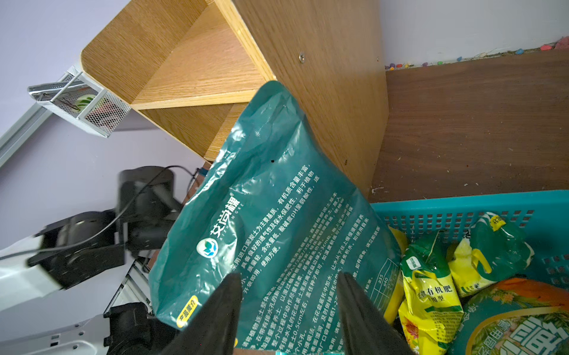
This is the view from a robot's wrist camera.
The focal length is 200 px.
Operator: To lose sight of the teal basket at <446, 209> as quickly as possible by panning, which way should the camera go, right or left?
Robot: left
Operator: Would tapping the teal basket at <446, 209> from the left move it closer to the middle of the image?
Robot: no
